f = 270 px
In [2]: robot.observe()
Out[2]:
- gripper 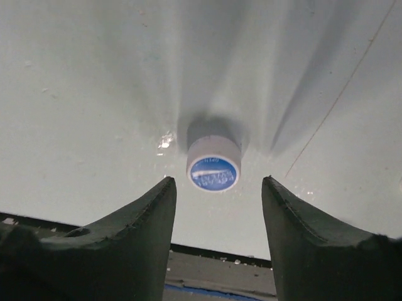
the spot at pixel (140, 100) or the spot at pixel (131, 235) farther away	spot at pixel (140, 100)
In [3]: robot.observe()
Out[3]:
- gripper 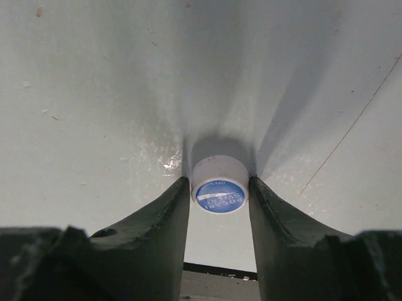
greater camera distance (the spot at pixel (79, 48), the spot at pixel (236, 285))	spot at pixel (236, 285)
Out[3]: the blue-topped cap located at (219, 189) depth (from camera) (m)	0.13
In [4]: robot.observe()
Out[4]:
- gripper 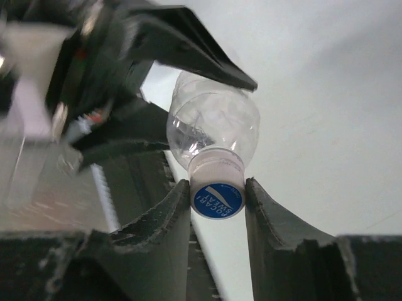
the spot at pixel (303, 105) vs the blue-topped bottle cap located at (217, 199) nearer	blue-topped bottle cap located at (217, 199)
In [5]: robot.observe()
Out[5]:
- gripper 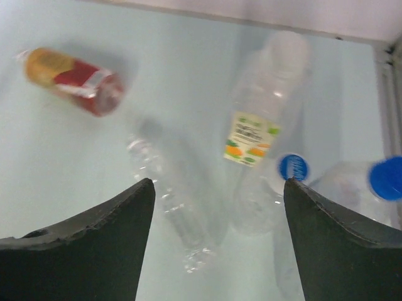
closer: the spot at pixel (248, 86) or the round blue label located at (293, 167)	round blue label located at (293, 167)
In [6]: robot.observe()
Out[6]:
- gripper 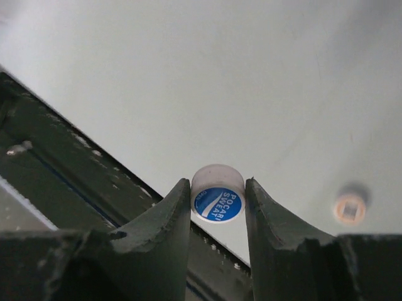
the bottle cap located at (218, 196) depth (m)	0.13
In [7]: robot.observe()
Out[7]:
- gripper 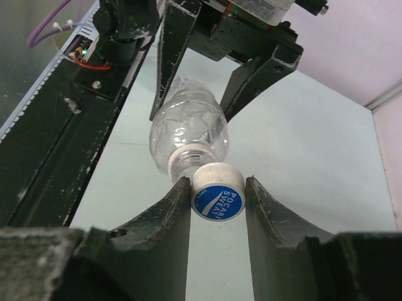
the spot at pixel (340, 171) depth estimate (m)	0.65
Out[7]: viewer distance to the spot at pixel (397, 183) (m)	0.70
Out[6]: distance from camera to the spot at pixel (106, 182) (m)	0.34
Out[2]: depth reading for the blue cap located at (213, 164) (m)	0.14
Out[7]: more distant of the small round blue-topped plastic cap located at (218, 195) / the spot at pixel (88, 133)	spot at pixel (88, 133)
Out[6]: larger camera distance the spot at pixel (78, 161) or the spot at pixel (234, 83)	spot at pixel (78, 161)
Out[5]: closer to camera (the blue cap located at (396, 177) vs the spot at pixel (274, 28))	blue cap located at (396, 177)
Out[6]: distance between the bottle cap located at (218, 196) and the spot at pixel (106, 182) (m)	0.24
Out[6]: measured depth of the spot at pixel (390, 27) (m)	0.24
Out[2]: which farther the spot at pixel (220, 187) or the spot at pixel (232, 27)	spot at pixel (220, 187)
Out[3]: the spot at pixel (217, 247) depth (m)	0.19
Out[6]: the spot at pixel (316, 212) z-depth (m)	0.27
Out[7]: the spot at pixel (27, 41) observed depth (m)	0.47
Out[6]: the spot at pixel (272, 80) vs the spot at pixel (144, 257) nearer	spot at pixel (144, 257)
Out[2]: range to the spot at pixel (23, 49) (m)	0.13
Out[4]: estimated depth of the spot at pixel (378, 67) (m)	0.38
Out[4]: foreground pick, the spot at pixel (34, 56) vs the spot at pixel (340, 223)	spot at pixel (34, 56)
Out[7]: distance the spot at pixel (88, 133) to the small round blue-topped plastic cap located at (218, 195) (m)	0.36
